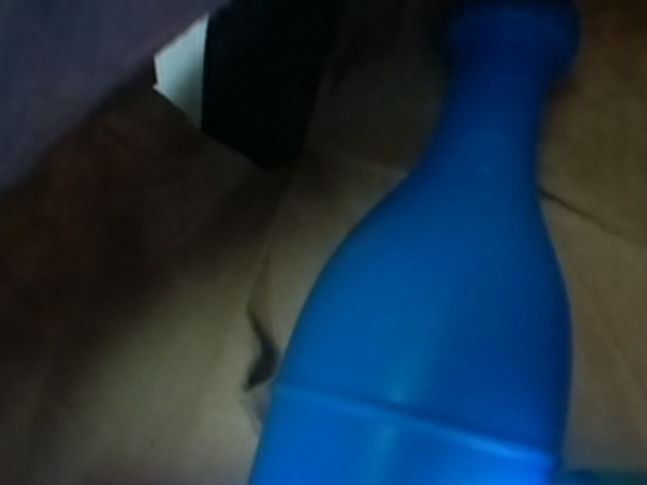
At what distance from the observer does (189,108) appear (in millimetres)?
93

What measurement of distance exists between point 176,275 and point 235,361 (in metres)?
0.016

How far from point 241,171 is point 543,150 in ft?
0.154

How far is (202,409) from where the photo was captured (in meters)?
0.087

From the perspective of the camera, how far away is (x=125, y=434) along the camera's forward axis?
86 mm

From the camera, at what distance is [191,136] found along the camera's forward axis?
0.094 metres

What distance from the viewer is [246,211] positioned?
0.314 feet

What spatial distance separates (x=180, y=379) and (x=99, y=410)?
1.2cm

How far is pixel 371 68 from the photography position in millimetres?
91

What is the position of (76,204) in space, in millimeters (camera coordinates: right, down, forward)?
(-34, -5, 85)

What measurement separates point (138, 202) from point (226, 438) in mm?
37

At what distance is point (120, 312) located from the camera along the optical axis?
3.57 inches

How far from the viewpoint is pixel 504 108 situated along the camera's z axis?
75 millimetres

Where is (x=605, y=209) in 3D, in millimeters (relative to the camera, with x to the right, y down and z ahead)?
(43, -5, 92)

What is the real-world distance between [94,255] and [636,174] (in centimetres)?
8.2

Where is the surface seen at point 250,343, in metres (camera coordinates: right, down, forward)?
(-0.011, 0.015, 0.090)

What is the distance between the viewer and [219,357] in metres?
0.090
